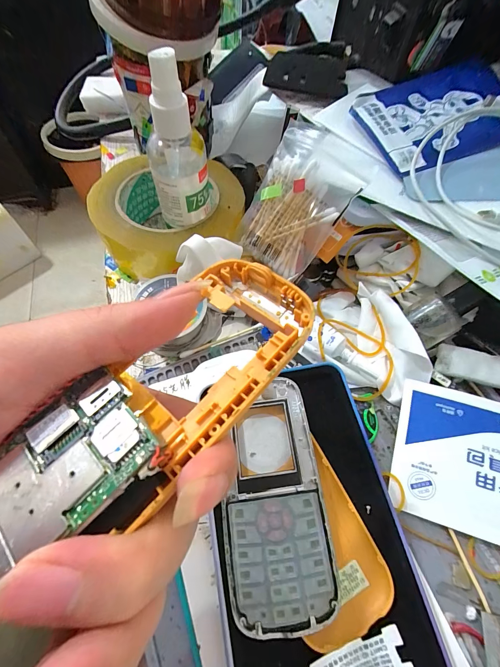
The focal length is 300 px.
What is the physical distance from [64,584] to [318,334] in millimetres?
184

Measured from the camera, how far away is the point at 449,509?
0.18 m

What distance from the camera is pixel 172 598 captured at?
0.516ft

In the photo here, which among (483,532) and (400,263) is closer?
(483,532)

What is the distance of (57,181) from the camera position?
122.3 cm

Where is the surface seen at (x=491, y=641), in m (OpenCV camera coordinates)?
(0.124, 0.158, 0.153)

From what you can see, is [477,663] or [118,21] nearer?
[477,663]

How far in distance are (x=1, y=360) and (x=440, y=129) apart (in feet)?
1.06

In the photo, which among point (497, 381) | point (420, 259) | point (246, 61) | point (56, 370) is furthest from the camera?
point (246, 61)

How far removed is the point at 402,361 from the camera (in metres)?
0.21

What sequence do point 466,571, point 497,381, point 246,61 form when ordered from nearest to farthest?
point 466,571 < point 497,381 < point 246,61

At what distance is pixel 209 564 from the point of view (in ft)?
0.52

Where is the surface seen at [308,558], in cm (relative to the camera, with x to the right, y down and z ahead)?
(2.9, 11.2, 14.8)

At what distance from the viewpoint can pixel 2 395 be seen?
7.9 cm

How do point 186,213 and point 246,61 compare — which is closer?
point 186,213

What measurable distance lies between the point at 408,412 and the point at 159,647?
19.0 centimetres

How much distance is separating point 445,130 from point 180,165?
214 mm

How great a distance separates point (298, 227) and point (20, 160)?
4.759ft

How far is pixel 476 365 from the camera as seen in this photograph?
208mm

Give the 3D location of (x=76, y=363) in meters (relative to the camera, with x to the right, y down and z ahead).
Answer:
(-0.050, 0.009, 0.086)

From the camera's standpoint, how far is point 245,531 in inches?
6.01

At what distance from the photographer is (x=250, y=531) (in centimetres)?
15.3
